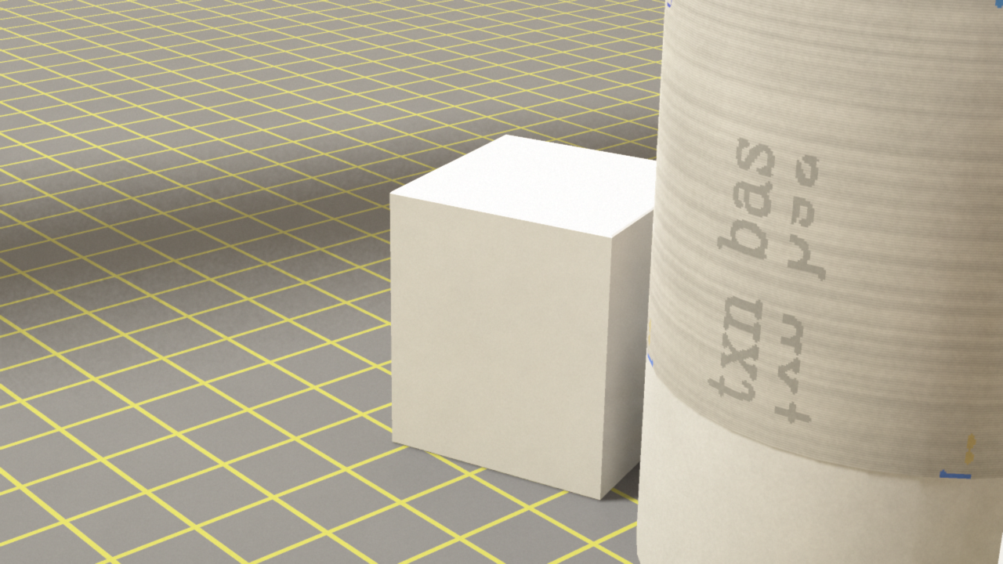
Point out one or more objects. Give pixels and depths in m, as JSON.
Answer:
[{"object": "block", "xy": [524, 312], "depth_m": 0.310}]

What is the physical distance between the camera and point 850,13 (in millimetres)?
223

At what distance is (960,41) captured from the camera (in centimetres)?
21.9

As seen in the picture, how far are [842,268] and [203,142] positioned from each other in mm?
336

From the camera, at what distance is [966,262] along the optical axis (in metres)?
0.230

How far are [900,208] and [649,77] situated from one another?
401 mm

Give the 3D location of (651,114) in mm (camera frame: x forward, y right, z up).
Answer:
(575, 54, 60)

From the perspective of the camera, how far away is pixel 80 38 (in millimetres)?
668

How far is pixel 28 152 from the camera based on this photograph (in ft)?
1.709

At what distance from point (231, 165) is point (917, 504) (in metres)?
0.313

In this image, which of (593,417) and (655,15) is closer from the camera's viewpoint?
(593,417)

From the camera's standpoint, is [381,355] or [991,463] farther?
[381,355]

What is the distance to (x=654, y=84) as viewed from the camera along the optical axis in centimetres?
61.5

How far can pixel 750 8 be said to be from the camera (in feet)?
0.766

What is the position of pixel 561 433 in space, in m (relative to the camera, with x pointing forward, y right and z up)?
(0.314, 0.012, -0.030)

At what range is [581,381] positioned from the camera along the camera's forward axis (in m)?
0.308

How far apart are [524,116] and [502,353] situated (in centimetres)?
26.5
